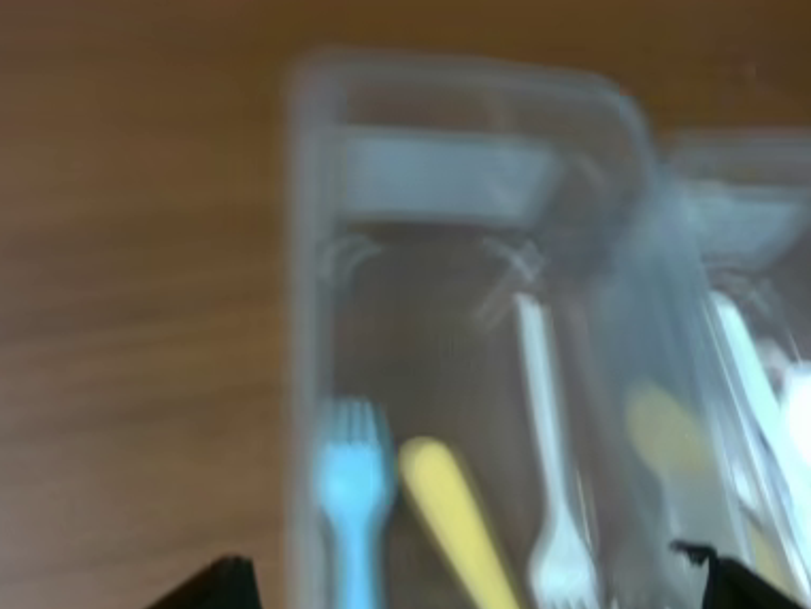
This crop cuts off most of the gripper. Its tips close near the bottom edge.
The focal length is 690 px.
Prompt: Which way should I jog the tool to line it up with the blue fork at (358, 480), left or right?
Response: left

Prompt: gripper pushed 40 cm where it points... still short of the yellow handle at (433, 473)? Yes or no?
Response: no

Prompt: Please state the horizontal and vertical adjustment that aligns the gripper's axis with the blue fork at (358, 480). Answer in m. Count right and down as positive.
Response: -0.051, 0.103

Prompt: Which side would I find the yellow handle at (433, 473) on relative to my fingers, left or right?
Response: left

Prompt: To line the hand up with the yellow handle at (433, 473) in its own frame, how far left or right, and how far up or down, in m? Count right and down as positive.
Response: -0.021, 0.105

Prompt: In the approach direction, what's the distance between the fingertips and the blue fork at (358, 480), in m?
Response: 0.160

